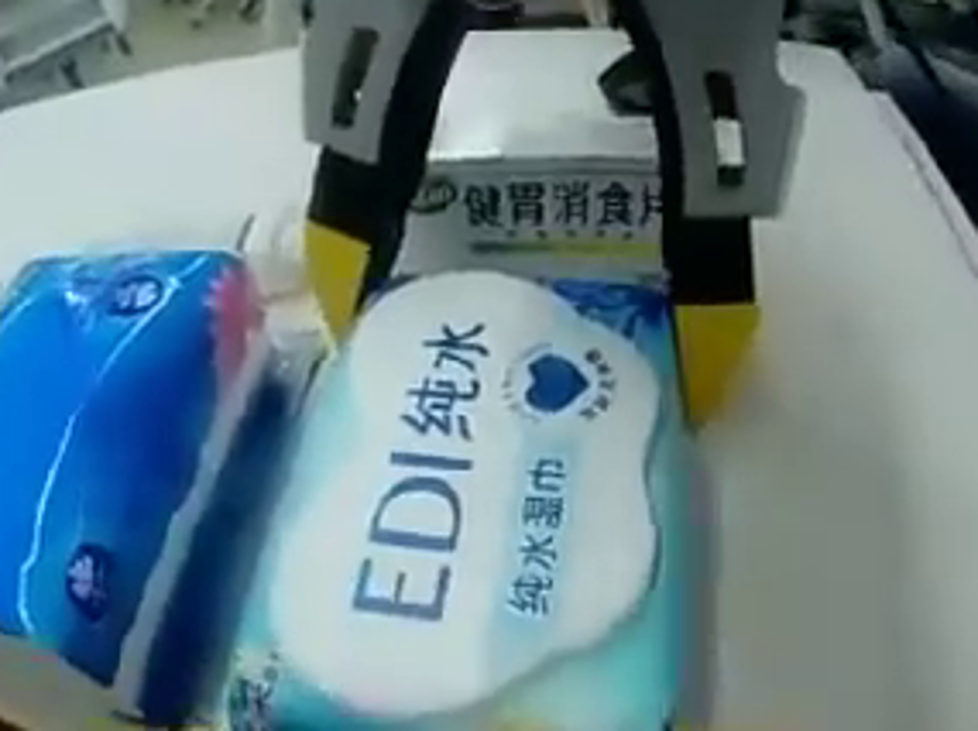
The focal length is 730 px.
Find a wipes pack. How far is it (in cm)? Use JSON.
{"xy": [461, 636], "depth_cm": 12.8}
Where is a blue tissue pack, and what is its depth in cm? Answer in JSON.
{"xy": [70, 492], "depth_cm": 16.0}
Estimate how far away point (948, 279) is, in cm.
24.7
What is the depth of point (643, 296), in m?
0.187
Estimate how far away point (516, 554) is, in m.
0.136
